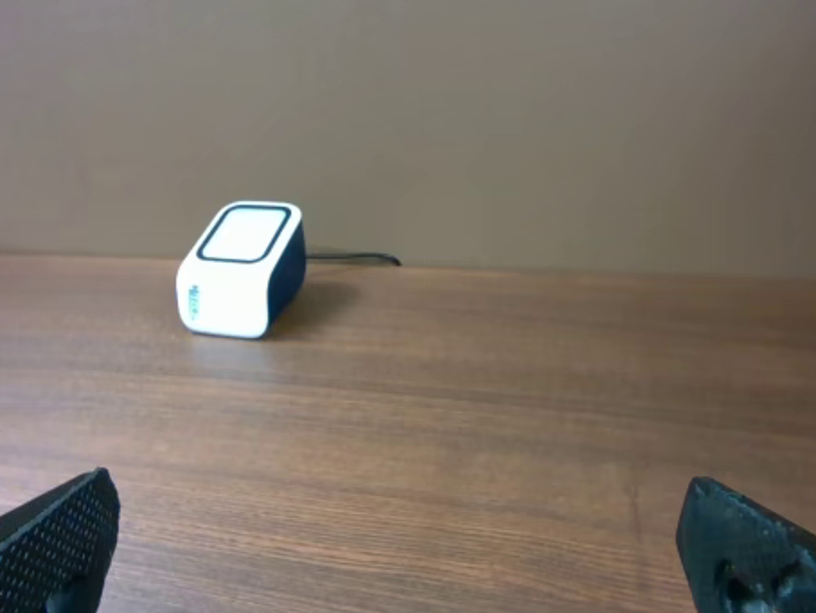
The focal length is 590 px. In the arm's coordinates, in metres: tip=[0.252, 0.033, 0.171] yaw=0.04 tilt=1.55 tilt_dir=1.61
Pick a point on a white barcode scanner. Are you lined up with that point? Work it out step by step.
White barcode scanner: at (243, 266)
Where the gripper would land if lowered vertically: below the picture
Error right in the picture ≈ -0.139 m
Error up in the picture ≈ 0.388 m
Picture right, in the arm's axes = (cos(yaw), sin(yaw)) = (cos(0.04), sin(0.04)) = (0.999, 0.040)
Picture up, in the arm's axes = (-sin(yaw), cos(yaw)) = (-0.040, 0.999)
Move = error right × picture right + error up × picture up = -0.139 × (0.999, 0.040) + 0.388 × (-0.040, 0.999) = (-0.154, 0.382) m
Goal = tip + move = (0.252, 0.033) + (-0.154, 0.382) = (0.098, 0.415) m
Length of the move = √((-0.154)² + 0.382²) = 0.412 m
Lined up (within 0.02 m)? 0.412 ≥ 0.02, so no
